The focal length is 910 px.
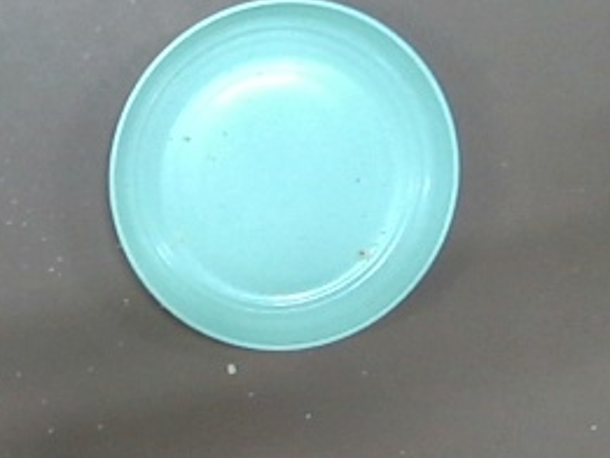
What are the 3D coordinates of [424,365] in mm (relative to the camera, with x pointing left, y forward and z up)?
(-72, 580, -86)

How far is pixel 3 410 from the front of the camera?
52.8cm

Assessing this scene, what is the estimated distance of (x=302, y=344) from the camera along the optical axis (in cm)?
54.3

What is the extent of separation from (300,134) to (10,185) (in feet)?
0.56

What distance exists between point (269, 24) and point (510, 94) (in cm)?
15.2

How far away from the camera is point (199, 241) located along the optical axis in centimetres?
53.6

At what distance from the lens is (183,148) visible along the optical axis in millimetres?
527

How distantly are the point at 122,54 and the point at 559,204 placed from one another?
0.910ft

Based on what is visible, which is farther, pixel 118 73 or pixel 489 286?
pixel 489 286

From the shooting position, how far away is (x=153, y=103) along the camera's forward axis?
51.2cm

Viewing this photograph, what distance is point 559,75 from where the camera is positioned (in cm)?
57.4

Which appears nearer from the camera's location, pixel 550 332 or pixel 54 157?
pixel 54 157

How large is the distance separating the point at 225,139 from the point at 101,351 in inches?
5.79

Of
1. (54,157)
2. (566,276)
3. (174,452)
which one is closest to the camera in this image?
(54,157)

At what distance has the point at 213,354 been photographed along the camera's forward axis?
0.55 meters

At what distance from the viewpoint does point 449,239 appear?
57.3 cm

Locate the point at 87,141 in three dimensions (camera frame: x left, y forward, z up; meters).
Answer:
(0.126, 0.520, 0.051)

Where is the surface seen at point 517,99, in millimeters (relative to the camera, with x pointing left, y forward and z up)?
(-122, 571, 75)

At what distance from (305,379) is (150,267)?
0.12 m

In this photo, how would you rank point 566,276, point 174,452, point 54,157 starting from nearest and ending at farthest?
point 54,157, point 174,452, point 566,276

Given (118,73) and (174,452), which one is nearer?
(118,73)

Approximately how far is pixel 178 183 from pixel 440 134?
15.2 cm

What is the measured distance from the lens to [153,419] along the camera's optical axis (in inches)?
21.59
